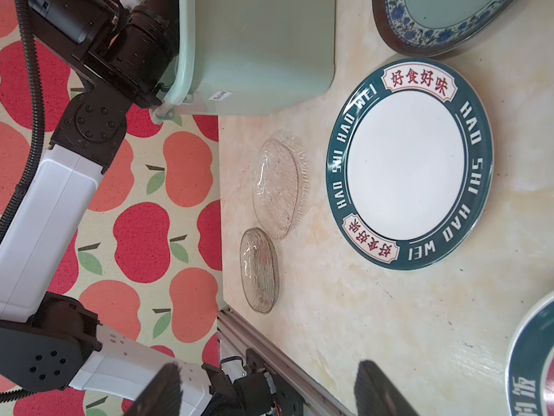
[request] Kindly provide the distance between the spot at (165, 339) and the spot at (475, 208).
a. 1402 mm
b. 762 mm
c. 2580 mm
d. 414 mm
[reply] b. 762 mm
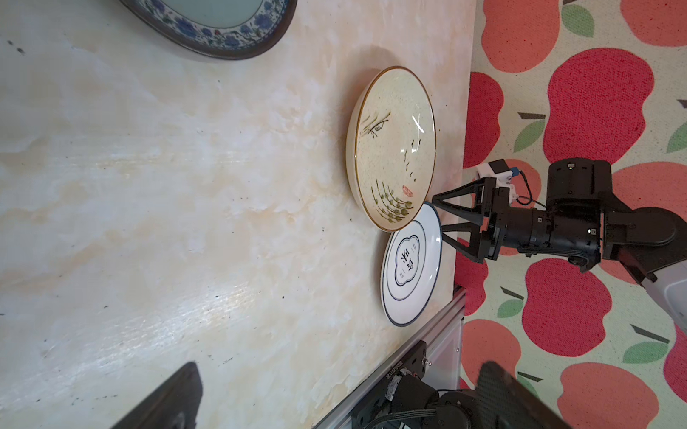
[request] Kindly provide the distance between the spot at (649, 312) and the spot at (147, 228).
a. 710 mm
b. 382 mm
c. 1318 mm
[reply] a. 710 mm
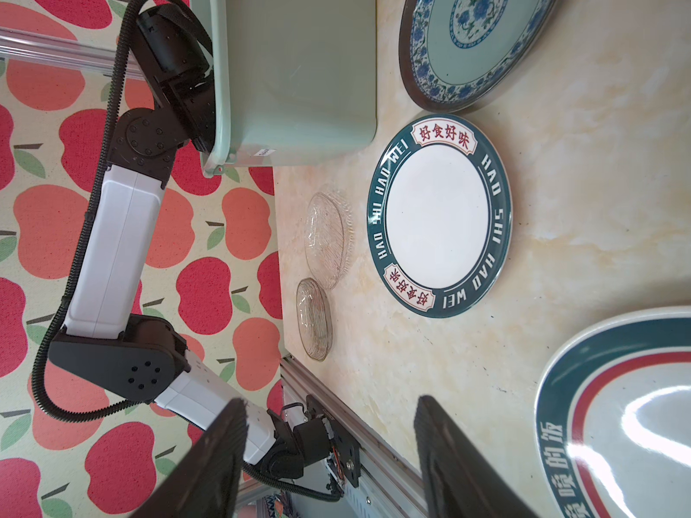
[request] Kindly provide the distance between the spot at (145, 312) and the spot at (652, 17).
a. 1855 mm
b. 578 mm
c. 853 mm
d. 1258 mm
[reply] c. 853 mm
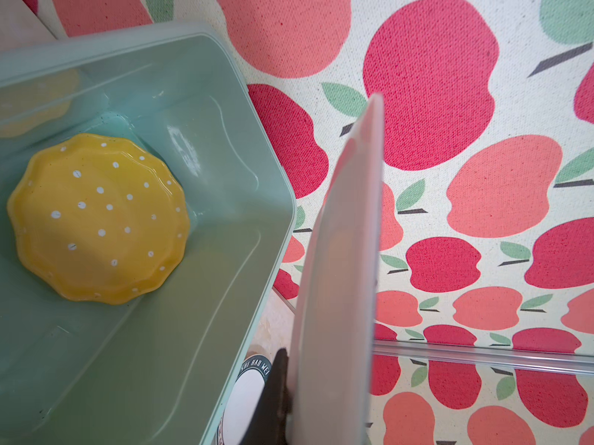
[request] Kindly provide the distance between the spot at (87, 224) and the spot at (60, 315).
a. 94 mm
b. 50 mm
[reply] a. 94 mm
